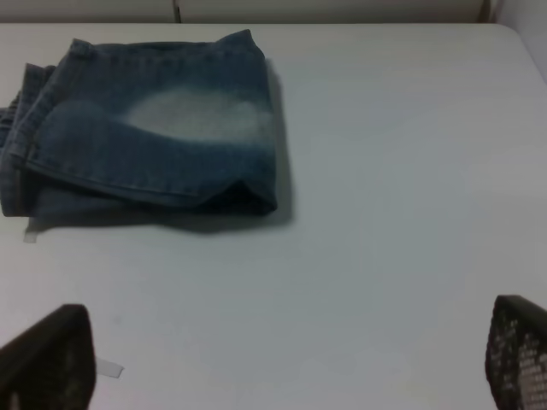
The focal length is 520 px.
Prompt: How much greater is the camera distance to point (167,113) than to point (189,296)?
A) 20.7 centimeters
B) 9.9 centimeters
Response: B

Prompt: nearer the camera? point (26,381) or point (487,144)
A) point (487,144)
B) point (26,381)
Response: B

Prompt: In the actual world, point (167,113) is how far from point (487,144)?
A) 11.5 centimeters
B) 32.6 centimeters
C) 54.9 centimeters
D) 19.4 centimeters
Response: B

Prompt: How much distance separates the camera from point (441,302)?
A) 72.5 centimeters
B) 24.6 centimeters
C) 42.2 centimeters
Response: C

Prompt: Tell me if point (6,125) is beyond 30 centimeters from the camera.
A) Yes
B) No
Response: A

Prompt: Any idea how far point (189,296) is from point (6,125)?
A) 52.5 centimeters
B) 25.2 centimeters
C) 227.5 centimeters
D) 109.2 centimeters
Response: B

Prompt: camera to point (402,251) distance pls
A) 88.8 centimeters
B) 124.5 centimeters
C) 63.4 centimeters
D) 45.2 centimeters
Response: D

